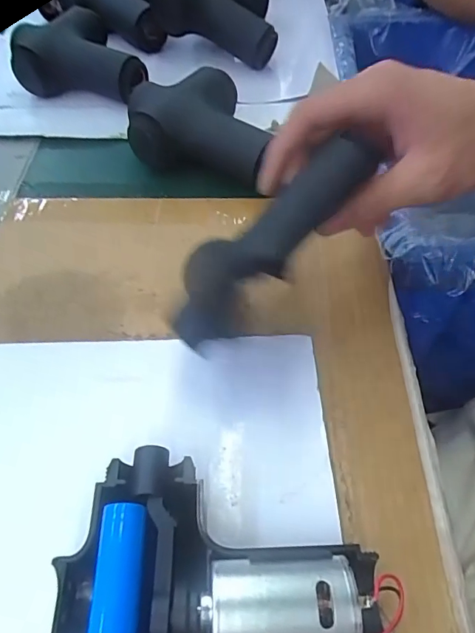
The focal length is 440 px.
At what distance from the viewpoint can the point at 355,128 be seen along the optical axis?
0.768 feet

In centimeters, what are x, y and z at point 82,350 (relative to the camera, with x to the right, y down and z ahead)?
(-9.9, 2.2, 28.3)

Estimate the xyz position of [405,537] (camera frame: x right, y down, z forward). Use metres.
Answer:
(0.084, 0.110, 0.219)

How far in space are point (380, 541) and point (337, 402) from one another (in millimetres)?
75

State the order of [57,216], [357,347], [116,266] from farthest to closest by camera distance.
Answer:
[57,216]
[116,266]
[357,347]

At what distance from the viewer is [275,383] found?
26.7cm

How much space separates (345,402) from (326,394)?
0.01 meters

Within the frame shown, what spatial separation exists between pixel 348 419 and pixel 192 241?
172 millimetres

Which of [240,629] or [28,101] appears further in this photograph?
[28,101]

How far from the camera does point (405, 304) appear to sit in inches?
12.91

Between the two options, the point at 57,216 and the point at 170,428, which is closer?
the point at 170,428

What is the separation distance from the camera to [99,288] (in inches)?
12.31

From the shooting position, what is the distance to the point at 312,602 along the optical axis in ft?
0.58

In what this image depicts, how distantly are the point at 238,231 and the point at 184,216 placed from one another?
47mm

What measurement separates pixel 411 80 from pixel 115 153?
26.8cm

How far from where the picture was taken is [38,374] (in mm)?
281

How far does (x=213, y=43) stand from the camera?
0.49m

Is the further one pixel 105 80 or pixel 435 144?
pixel 105 80

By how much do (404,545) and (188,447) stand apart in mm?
120

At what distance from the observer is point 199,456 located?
24.3 cm

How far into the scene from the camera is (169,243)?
338 millimetres

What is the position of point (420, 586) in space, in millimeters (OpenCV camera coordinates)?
(86, 127, 205)

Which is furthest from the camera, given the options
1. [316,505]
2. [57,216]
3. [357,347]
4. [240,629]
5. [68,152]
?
[68,152]
